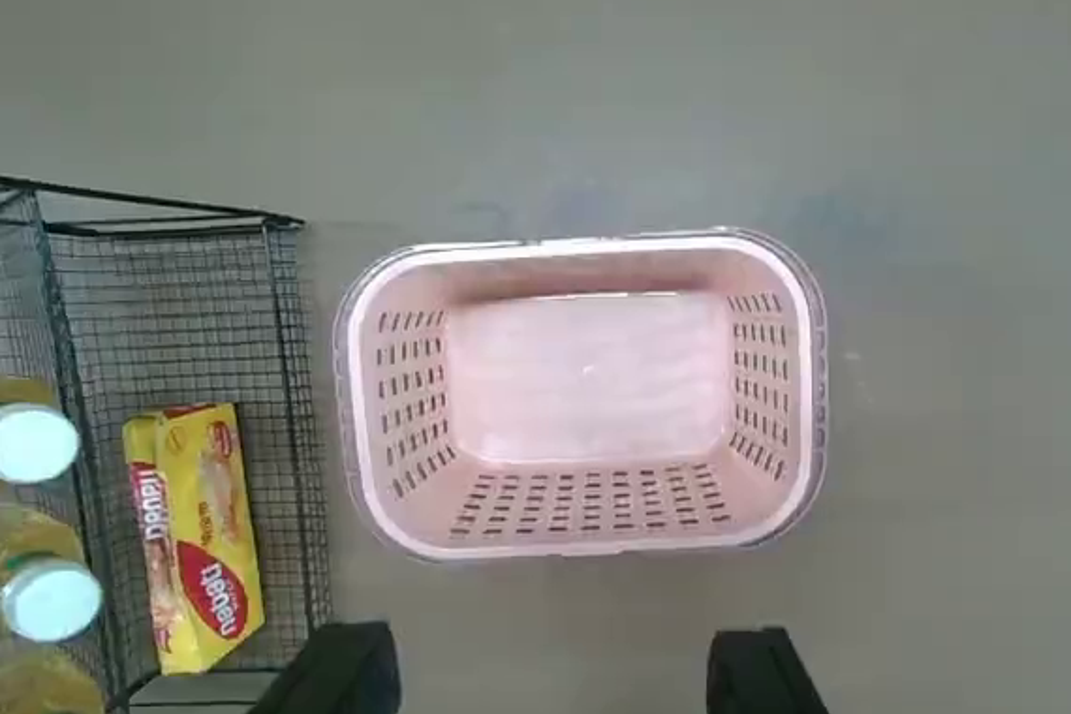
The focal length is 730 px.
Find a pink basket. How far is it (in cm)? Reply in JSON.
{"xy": [581, 506], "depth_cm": 53.6}
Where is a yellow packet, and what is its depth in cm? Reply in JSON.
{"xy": [198, 557], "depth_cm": 56.3}
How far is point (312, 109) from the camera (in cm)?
58.4
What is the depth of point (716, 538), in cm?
46.0
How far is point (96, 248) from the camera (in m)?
0.602
